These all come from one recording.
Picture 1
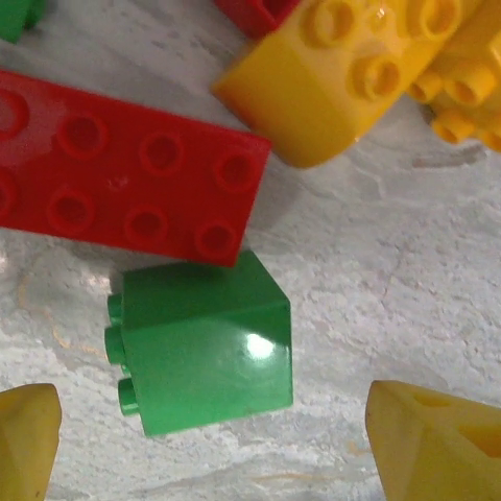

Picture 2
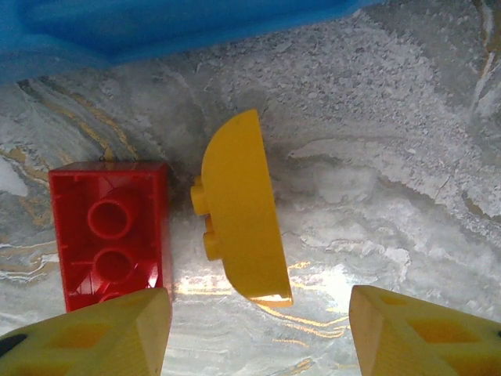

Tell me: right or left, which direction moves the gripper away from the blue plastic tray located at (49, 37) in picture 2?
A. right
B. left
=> A. right
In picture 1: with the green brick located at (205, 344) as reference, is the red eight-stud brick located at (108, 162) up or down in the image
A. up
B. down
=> A. up
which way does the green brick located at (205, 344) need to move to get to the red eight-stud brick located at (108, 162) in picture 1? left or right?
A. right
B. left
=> B. left
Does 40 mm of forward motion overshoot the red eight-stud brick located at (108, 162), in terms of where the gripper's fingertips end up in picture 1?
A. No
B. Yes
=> B. Yes
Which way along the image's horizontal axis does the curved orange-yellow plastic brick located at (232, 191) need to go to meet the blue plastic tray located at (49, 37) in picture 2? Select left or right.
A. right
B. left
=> B. left
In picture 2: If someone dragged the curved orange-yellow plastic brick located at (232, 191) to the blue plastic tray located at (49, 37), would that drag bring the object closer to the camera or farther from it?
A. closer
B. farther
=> A. closer
